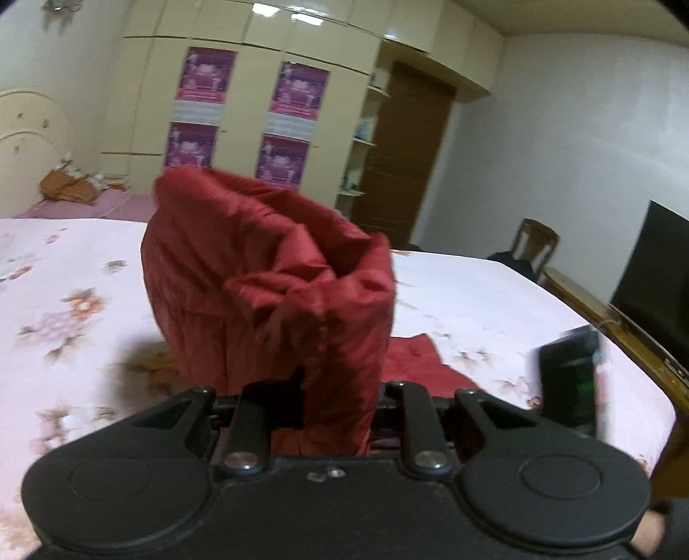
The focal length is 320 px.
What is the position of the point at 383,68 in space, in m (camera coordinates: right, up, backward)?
(0.448, 2.306, -2.715)

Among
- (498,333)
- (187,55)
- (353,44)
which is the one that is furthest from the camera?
(353,44)

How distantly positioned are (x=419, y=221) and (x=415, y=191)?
404 mm

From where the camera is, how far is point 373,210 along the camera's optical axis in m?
3.55

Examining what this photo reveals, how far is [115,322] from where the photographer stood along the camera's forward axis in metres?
0.35

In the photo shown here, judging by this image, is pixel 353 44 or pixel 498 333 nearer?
pixel 498 333

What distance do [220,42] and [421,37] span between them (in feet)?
5.78

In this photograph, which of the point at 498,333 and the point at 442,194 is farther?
the point at 442,194

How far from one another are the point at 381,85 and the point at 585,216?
2.34 meters

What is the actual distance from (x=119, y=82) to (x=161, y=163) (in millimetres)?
855

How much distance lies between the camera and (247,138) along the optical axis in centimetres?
233.8

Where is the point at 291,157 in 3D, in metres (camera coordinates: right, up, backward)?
(-0.409, 1.141, -2.537)

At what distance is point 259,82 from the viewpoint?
211.8 centimetres

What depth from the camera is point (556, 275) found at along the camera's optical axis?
1.93 m

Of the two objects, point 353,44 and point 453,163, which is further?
point 453,163

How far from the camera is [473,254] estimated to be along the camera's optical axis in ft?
9.99

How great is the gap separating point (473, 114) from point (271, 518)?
12.670 ft

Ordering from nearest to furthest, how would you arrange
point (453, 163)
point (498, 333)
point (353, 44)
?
point (498, 333)
point (353, 44)
point (453, 163)

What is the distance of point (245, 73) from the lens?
2.04 meters

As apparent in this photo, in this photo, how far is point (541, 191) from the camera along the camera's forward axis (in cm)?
224.5

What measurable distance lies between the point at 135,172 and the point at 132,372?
8.436ft

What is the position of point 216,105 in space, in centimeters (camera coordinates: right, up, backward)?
(-98.4, 148.2, -211.2)

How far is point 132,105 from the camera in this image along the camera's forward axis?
183.6cm
